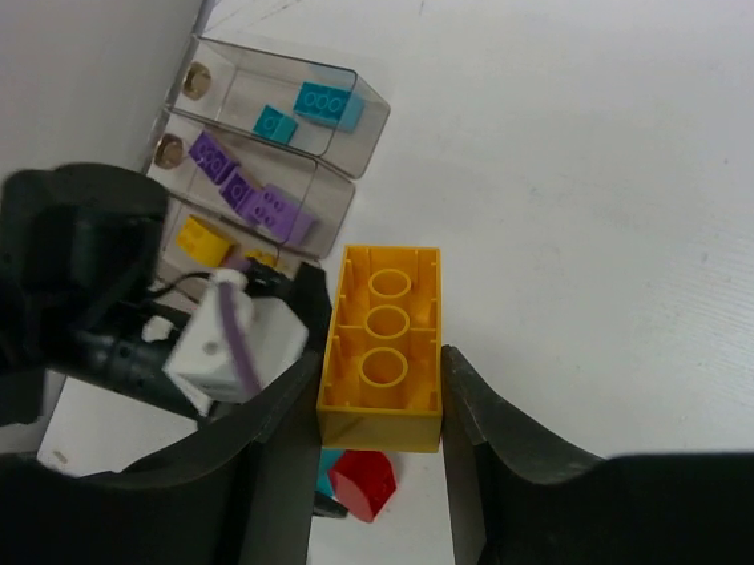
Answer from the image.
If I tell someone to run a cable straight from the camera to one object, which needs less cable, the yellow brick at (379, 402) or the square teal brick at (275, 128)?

The yellow brick.

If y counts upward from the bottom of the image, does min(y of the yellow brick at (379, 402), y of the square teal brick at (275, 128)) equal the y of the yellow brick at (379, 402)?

Yes.

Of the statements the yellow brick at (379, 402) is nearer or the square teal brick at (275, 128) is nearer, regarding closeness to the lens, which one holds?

The yellow brick is nearer.

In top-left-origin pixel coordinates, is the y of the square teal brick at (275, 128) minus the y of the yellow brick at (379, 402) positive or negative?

Negative.

